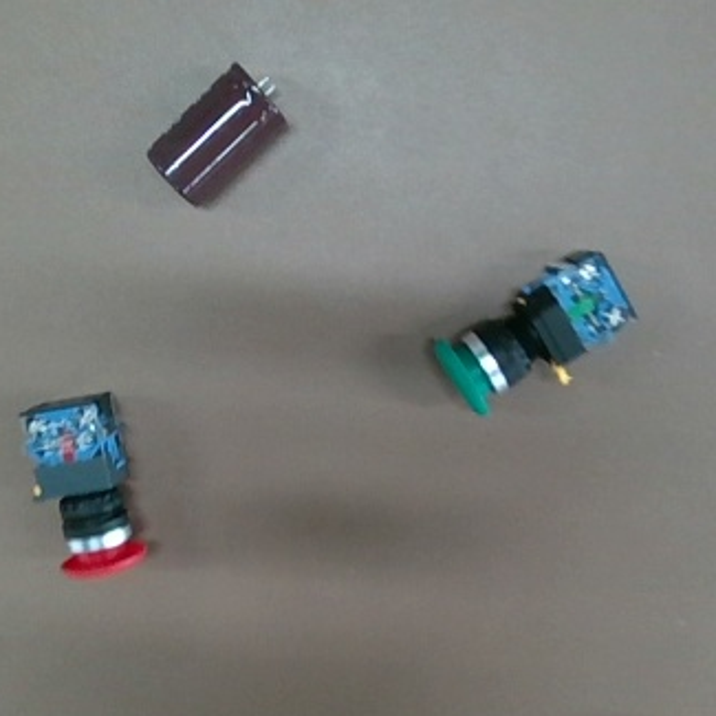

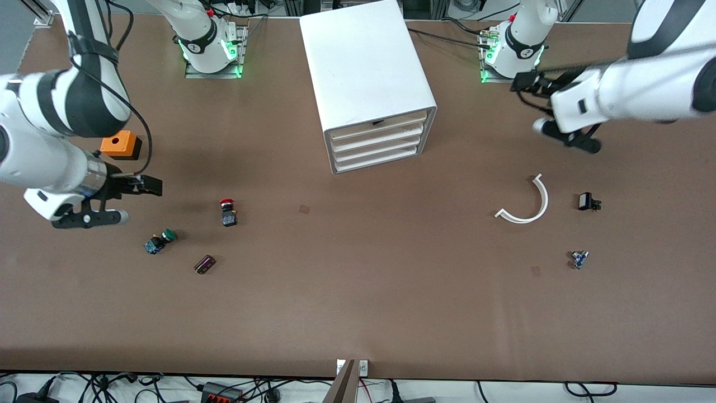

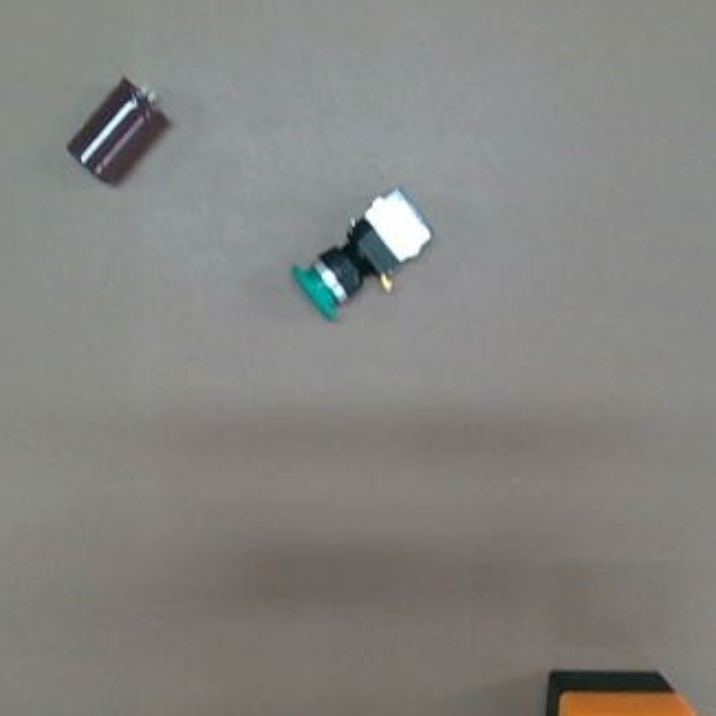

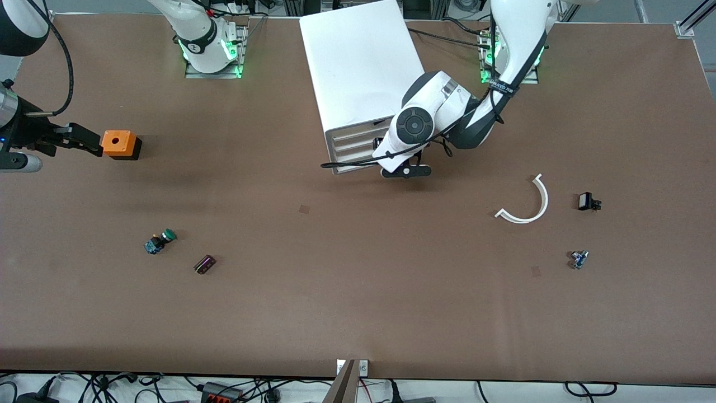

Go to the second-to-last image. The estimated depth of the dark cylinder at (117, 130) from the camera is 466 millimetres.
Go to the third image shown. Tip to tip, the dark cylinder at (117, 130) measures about 54 millimetres.
